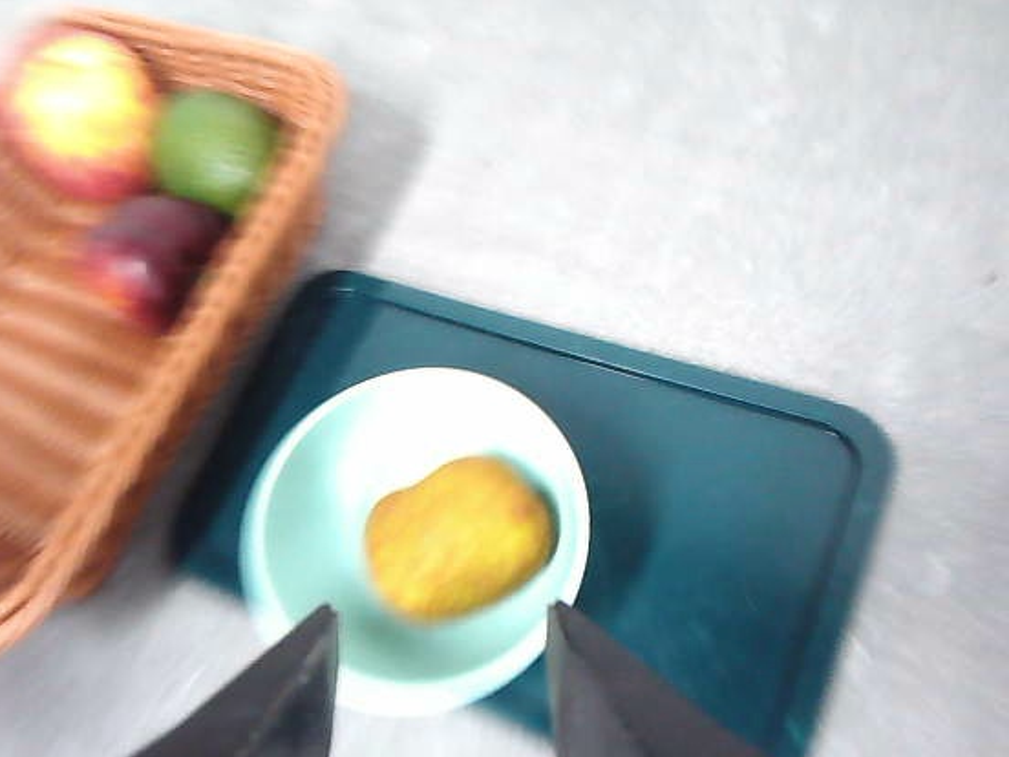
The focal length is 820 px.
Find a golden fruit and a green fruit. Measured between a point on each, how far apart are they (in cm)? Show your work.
Golden fruit: pixel (459, 538), depth ≈ 28.6 cm
Green fruit: pixel (214, 150), depth ≈ 35.8 cm
Gap in the image plane ≈ 19.0 cm
Depth gap = 35.8 - 28.6 = 7.2 cm
Distance = sqrt(gap in the image plane^2 + depth gap^2) = sqrt(19.0^2 + 7.2^2) = 20.3 cm
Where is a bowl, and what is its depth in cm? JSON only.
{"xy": [306, 527], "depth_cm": 31.4}
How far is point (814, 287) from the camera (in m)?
0.347
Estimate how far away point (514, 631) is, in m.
0.286
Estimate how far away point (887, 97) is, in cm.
37.2
